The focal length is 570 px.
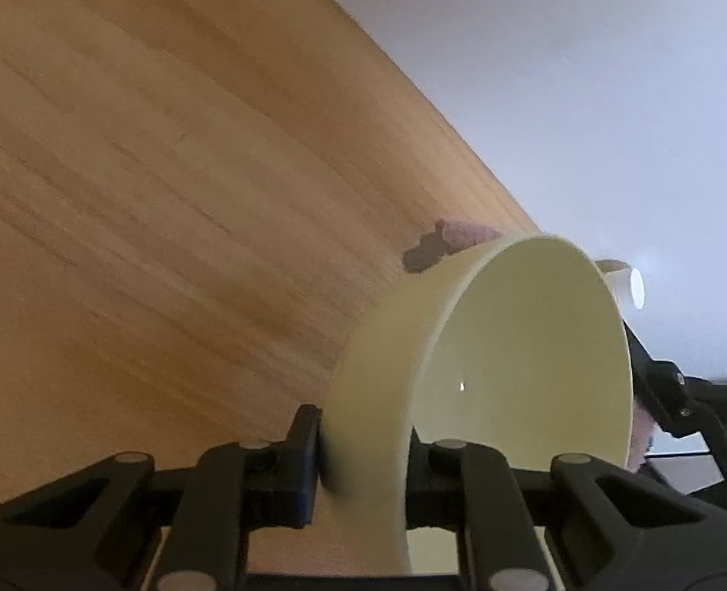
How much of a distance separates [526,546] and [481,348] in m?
0.133

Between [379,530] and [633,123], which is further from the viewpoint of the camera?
[633,123]

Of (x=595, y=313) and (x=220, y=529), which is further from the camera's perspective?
(x=595, y=313)

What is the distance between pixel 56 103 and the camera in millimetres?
254

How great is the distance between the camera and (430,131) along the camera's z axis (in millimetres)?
487

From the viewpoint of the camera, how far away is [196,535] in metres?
0.067

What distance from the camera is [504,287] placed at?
0.180 metres

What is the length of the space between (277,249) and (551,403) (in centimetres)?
21.3

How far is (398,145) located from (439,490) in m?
0.387

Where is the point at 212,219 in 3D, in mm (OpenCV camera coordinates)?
(-89, -44, 322)

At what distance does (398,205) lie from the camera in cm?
44.3

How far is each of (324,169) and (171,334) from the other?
165 mm

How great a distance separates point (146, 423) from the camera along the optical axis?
0.279 m

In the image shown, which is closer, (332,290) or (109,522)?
(109,522)

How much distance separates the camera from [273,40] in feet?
1.208

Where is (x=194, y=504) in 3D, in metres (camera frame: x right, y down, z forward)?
(-0.024, 0.031, 0.076)

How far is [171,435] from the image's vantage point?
0.289 m
